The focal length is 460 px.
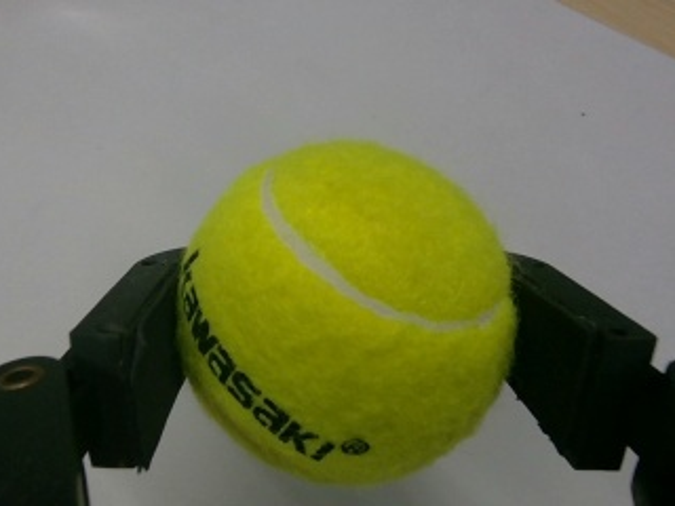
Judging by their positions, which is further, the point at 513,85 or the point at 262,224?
the point at 513,85

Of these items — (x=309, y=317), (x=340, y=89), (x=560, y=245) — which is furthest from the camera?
(x=340, y=89)

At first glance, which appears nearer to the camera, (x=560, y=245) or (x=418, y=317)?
(x=418, y=317)

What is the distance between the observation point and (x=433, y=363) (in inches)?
2.74

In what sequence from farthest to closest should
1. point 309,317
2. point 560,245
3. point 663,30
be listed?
1. point 663,30
2. point 560,245
3. point 309,317

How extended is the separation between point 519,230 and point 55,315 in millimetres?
190

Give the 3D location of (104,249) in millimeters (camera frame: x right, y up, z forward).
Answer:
(-94, 1, 177)

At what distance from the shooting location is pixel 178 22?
236 millimetres

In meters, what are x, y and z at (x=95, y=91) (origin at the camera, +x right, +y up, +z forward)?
(-0.116, 0.078, 0.211)

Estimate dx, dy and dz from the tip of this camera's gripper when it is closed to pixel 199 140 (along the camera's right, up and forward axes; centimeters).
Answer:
(-6.3, 5.8, 9.2)

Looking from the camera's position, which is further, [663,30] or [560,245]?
[663,30]

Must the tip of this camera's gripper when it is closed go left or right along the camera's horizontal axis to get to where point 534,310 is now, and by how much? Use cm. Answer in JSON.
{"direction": "right", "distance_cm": 3.6}

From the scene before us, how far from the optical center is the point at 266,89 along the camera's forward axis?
222 mm

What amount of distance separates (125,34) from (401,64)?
0.144 meters

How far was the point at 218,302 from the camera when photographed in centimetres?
7.3

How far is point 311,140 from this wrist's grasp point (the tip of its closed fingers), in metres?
0.115

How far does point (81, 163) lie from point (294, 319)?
0.564 feet

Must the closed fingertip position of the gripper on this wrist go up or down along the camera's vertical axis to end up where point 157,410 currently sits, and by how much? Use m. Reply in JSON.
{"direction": "down", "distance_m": 0.019}

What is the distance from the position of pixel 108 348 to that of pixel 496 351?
0.061 meters

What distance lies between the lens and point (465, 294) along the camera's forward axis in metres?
0.074

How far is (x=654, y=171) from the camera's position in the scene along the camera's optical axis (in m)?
0.224

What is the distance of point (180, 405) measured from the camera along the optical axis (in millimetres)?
156

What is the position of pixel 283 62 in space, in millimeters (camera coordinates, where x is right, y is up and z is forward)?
(-28, 97, 230)

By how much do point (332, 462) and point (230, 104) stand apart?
0.184 meters

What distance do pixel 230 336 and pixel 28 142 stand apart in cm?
18.5

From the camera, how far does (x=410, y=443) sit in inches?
2.82

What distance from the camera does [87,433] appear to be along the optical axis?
6.6 cm
